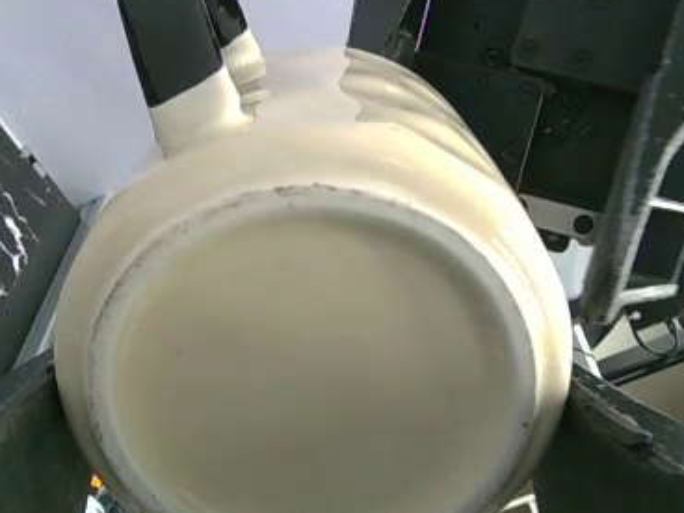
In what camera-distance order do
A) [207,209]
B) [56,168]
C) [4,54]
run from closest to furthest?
[207,209], [4,54], [56,168]

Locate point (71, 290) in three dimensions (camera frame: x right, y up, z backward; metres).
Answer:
(-0.041, -0.005, -0.108)

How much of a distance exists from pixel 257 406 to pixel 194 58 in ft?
0.175

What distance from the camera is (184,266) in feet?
0.331

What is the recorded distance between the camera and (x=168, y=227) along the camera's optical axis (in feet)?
0.325

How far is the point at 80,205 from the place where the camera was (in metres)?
0.775

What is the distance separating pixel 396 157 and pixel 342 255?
0.051ft

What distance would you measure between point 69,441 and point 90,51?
65.4cm

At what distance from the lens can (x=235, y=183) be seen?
3.86 inches

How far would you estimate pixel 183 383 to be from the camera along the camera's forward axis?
10.8cm

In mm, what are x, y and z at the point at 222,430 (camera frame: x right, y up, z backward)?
(-19, -27, -111)

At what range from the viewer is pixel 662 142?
0.159m

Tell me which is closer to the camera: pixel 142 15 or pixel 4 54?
pixel 142 15

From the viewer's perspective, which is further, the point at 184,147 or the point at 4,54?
the point at 4,54

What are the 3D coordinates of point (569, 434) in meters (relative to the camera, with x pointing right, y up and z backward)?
(0.037, -0.029, -0.118)

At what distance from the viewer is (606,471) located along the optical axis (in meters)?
0.103

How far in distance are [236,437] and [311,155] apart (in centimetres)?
4.5

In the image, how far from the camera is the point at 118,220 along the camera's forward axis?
10.5 cm

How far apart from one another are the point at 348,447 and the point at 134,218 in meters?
0.048

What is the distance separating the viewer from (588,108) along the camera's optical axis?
21.1cm

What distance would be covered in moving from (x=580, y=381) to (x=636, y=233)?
43mm

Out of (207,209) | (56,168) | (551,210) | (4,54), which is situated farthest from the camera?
(56,168)
